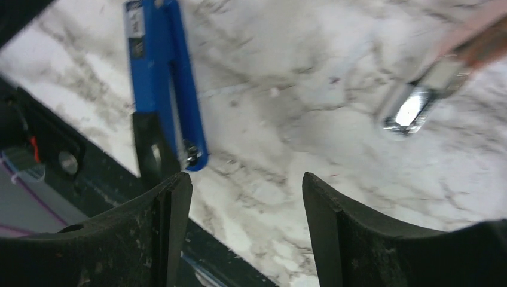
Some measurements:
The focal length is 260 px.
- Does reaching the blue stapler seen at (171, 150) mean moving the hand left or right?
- Left
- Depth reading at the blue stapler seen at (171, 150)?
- Approximately 20.5 centimeters
